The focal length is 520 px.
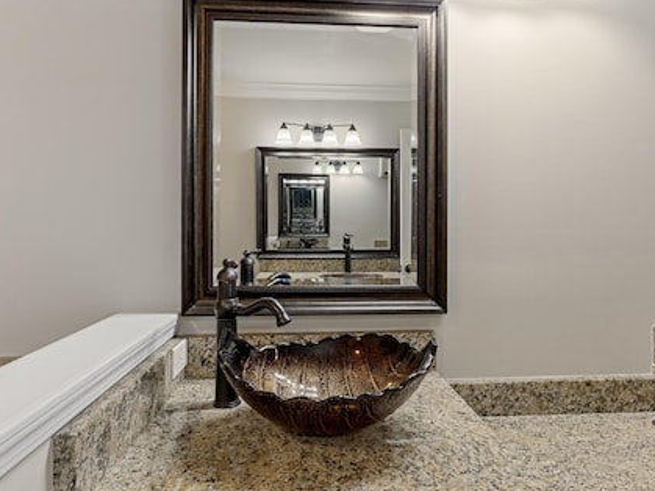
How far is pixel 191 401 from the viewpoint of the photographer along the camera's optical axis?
1279 millimetres

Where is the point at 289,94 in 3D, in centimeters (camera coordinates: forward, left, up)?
(151, 11, 45)

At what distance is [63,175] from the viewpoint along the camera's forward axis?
1.42m

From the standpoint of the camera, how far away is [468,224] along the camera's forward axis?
1.53m

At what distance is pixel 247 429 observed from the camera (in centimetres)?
110

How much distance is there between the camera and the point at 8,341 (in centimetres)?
142

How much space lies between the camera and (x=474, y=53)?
149cm

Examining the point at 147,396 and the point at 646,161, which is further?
the point at 646,161

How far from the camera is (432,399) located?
4.15 feet

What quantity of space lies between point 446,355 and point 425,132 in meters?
0.66

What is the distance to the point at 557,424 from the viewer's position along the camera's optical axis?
4.88 feet

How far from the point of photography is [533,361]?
1.56 m

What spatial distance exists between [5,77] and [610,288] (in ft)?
6.04

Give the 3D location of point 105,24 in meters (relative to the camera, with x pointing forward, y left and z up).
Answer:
(1.41, 0.62, 0.62)

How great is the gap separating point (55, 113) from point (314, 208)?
77 cm

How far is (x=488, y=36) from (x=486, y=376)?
3.31 ft

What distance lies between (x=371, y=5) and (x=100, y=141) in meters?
0.86

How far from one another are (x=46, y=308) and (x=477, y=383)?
4.04 ft

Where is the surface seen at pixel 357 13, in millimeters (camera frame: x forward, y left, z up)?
(1456, -87, 676)

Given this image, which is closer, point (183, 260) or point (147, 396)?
point (147, 396)

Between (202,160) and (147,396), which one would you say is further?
(202,160)
